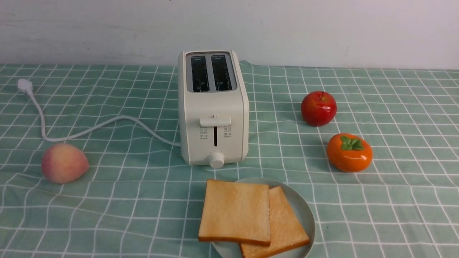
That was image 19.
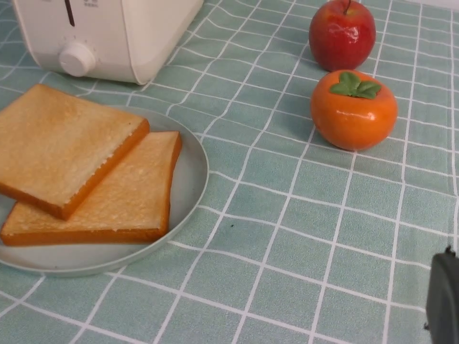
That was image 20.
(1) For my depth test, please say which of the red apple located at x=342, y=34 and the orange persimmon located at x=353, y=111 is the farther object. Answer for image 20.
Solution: red apple
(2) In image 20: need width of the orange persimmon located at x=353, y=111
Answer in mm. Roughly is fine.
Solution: 84
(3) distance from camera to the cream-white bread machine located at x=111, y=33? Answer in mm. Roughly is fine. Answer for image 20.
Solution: 418
